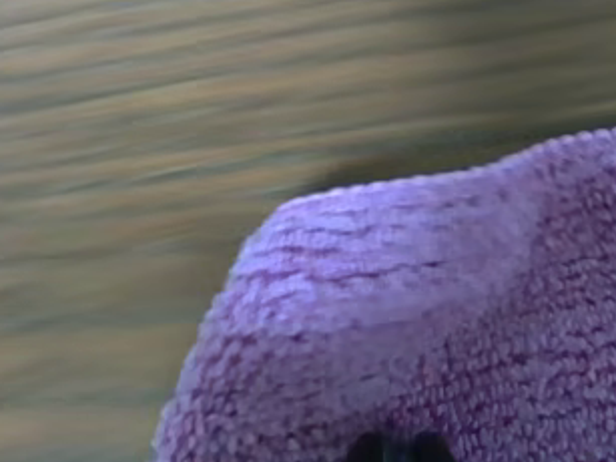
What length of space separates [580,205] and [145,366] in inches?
2.84

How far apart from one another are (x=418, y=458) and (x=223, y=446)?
0.029 meters

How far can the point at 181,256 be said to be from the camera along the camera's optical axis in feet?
0.365

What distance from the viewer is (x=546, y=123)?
0.105 metres

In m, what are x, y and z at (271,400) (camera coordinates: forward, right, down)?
(0.094, -0.005, 0.024)

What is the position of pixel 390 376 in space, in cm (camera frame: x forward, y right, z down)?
(9.2, 1.2, 2.1)

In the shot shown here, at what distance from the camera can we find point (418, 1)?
0.372 ft

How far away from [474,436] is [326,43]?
0.229 feet

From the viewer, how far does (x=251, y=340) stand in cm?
9.6

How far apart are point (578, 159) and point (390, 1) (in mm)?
46

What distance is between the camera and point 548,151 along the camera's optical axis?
0.300 feet

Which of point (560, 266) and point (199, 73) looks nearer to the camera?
point (560, 266)

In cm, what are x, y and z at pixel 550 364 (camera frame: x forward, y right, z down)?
(8.8, 3.4, 1.9)

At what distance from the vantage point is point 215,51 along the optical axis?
11.8 cm

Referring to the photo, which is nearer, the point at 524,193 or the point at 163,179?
the point at 524,193

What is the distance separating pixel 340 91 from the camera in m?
0.113

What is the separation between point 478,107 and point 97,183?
0.066 m

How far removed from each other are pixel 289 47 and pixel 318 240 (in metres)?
0.039

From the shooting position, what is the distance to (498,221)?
9.1 centimetres

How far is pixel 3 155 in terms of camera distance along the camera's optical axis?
0.399ft
